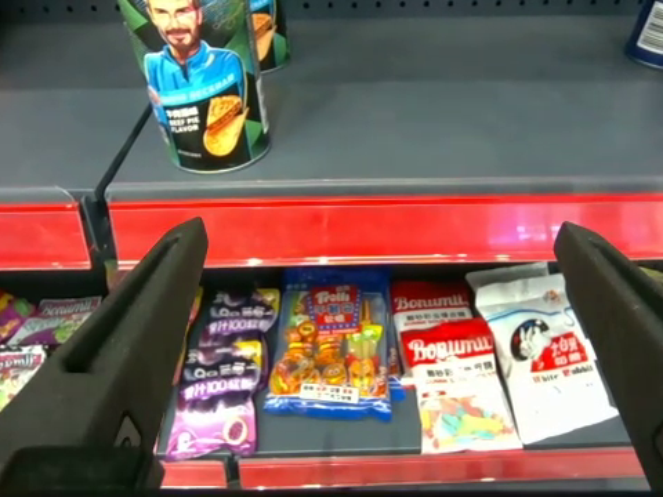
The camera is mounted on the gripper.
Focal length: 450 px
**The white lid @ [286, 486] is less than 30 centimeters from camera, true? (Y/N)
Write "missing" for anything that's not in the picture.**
missing

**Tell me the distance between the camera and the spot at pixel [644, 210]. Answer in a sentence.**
That's 25.5 centimeters.

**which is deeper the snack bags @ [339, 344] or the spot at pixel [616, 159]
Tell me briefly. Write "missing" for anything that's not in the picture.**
The snack bags @ [339, 344], I'd say.

